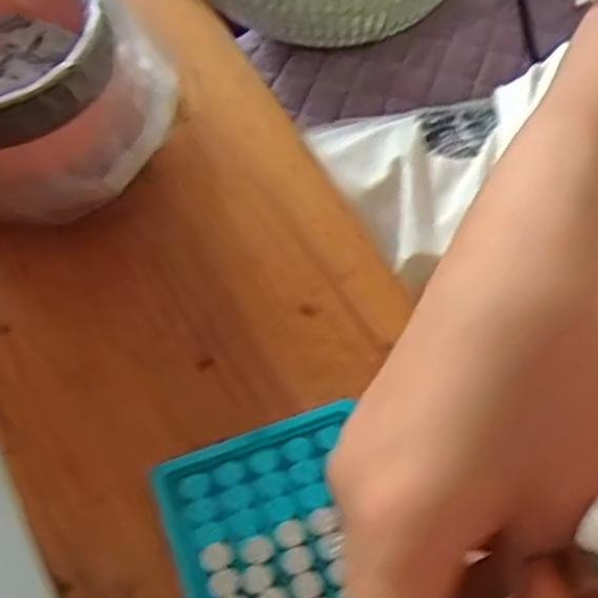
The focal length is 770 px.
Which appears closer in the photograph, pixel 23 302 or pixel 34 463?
pixel 34 463

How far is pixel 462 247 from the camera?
189 mm

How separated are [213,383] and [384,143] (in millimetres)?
177

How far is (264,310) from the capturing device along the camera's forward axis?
395 mm

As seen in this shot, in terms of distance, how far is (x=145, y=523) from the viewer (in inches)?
13.44

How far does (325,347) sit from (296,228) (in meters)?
0.07

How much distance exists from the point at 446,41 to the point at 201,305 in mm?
313

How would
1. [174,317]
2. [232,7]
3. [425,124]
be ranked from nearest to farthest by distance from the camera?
[174,317], [425,124], [232,7]

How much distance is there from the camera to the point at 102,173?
40.7 cm

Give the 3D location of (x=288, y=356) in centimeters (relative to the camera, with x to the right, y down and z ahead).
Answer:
(-0.4, 2.9, 38.1)

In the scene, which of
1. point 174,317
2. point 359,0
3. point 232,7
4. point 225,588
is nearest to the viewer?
point 225,588

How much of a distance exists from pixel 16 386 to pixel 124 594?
114 millimetres

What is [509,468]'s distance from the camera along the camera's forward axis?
0.16 metres

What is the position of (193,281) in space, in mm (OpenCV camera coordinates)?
(-52, -8, 403)

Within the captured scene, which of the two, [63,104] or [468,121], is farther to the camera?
[468,121]

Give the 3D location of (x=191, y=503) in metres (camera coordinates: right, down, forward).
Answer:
(-0.046, 0.089, 0.336)

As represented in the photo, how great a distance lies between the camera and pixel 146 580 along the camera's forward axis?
0.33m

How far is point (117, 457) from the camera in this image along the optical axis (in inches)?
14.13

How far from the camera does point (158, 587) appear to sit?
32.7cm

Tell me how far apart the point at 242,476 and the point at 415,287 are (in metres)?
0.14

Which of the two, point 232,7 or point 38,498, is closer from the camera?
point 38,498

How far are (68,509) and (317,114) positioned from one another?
1.132 ft

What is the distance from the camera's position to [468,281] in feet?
0.59
